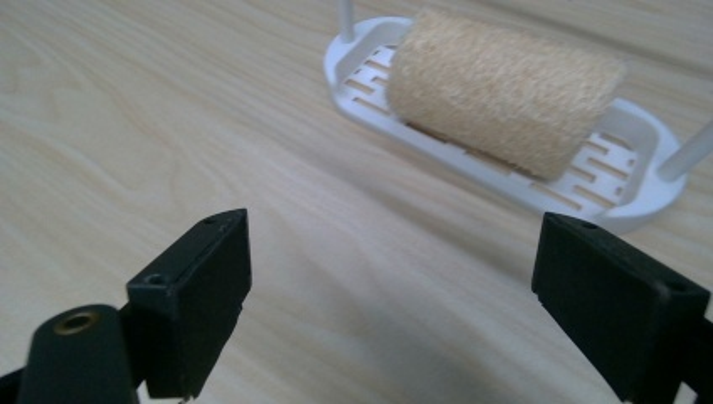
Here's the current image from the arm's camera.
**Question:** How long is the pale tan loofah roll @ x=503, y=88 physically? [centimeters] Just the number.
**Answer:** 7.7

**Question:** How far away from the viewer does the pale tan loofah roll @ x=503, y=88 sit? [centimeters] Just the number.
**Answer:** 13.4

